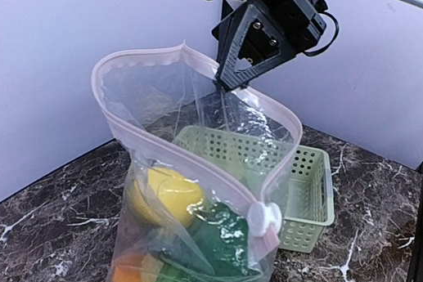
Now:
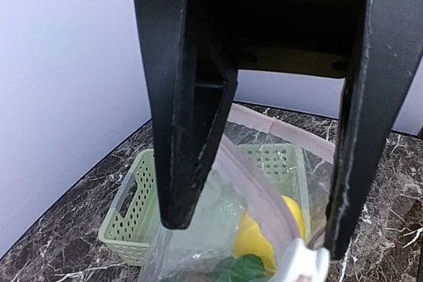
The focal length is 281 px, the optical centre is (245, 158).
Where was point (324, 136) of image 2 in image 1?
[338, 153]
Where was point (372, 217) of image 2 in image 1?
[374, 220]
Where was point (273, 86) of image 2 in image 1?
[300, 103]
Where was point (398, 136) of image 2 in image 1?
[400, 166]
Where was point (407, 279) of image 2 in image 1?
[400, 272]
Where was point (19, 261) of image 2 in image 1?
[36, 200]
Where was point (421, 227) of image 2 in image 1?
[413, 236]
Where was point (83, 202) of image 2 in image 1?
[113, 160]
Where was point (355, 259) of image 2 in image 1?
[359, 249]
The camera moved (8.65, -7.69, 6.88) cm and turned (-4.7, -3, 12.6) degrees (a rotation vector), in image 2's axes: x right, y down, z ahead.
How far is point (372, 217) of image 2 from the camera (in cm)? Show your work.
In image 1: (374, 220)
Lens distortion: too large to triangulate
Depth ~ 43.0 cm
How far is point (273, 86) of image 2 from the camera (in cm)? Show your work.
In image 1: (300, 103)
Lens distortion: small
Corrected for the turn = (300, 103) rotated by (4.7, 3, -12.6) degrees = (300, 65)
Disparity in x = 300 - 273 = 27 px
Pixels from centre = 300 - 245 = 55 px
Depth = (focal length * move right - pixels from centre * move ahead) / disparity = (281 * 8.65 - 55 * 6.88) / 27 = (2430.65 - 378.4) / 27 = 2052.25 / 27 = 76.0 cm
